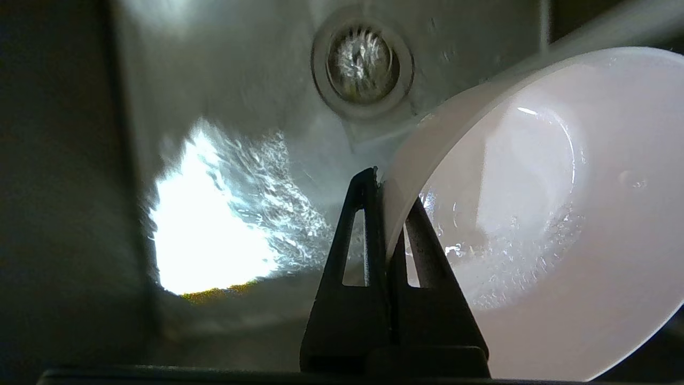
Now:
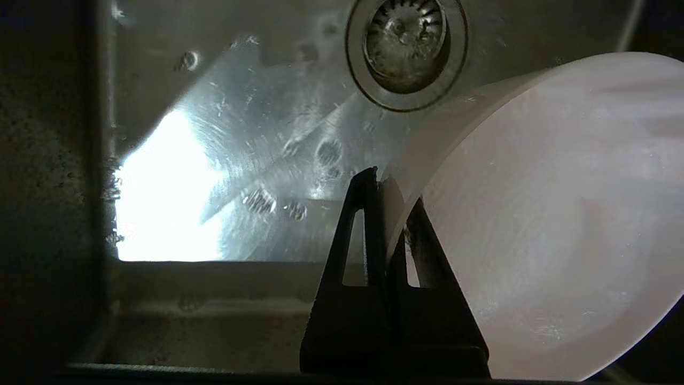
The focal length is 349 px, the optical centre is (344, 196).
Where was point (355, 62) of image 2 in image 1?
[323, 87]
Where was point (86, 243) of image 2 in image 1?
[137, 274]
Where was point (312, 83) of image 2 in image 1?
[293, 111]
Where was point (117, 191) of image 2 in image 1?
[155, 231]
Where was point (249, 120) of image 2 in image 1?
[249, 151]
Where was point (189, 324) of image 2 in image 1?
[231, 336]
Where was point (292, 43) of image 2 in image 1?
[270, 84]
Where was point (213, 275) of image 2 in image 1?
[244, 290]
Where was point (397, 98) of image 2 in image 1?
[366, 107]
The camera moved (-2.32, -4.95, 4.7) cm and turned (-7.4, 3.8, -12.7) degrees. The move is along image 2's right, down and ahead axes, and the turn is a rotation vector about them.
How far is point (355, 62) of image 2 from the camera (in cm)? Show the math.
Same point in image 1: (323, 87)
Lens distortion: small
Corrected for the turn = (323, 87) rotated by (7.4, -3.8, 12.7) degrees = (329, 30)
Parallax in y = 30 - 62 = -32 px
Pixels from centre = 30 - 196 = -166 px
Depth = (focal length * move down - pixels from centre * move ahead) / parallax = (349 * (-4.95) - (-166) * 4.7) / (-32) = (-1727.55 - (-780.2)) / (-32) = -947.35 / (-32) = 29.6 cm
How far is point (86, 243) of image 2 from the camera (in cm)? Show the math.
Same point in image 1: (137, 274)
Lens distortion: small
Corrected for the turn = (137, 274) rotated by (7.4, -3.8, 12.7) degrees = (100, 179)
Parallax in y = 179 - 243 = -64 px
Pixels from centre = 179 - 196 = -17 px
Depth = (focal length * move down - pixels from centre * move ahead) / parallax = (349 * (-4.95) - (-17) * 4.7) / (-64) = (-1727.55 - (-79.9)) / (-64) = -1647.65 / (-64) = 25.7 cm
